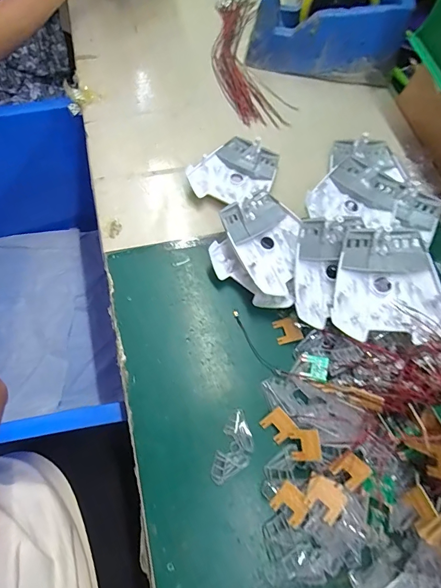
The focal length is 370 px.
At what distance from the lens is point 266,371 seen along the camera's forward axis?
1.272 feet

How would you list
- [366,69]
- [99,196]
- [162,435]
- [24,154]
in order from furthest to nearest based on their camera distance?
[24,154], [366,69], [99,196], [162,435]

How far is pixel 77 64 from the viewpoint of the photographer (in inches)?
20.05

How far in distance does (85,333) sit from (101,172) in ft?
1.343

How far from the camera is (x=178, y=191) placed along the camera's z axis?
1.496ft

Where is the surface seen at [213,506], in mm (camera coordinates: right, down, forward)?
(-9, 187, 337)

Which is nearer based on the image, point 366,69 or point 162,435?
point 162,435

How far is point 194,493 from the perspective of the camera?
1.110ft

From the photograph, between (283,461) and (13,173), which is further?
(13,173)

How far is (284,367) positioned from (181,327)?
0.368 ft

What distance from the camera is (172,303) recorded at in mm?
401

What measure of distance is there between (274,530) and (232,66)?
0.583 m

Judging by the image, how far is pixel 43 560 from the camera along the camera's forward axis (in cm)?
35.2

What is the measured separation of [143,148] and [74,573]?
497mm

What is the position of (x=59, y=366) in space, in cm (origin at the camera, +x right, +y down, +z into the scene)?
(-33.6, 15.1, 72.1)

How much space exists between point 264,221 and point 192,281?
0.104 metres

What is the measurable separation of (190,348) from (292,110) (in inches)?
13.95

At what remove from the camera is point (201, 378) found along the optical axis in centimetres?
37.8

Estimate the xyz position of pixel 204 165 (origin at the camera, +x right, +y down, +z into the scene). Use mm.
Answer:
(-24, -161, 453)

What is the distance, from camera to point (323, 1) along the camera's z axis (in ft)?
1.601

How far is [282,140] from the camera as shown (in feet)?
1.634

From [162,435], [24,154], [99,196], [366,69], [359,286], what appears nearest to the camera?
[162,435]

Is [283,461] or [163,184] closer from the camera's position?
[283,461]
